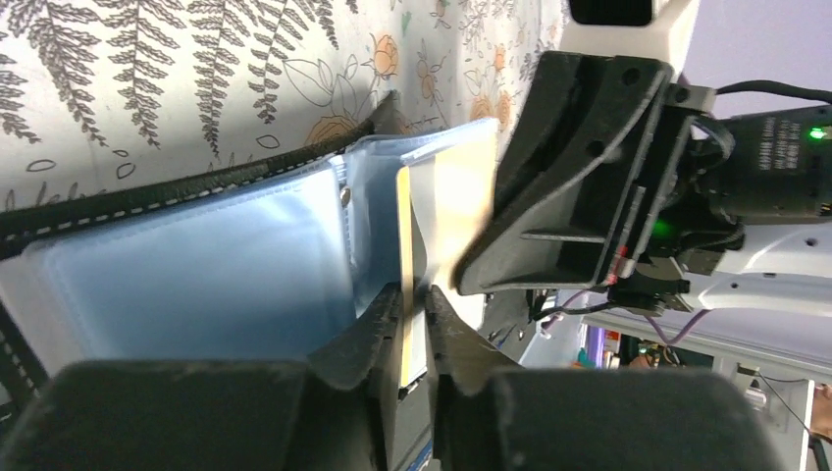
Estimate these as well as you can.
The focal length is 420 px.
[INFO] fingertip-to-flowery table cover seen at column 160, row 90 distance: 9.6 cm
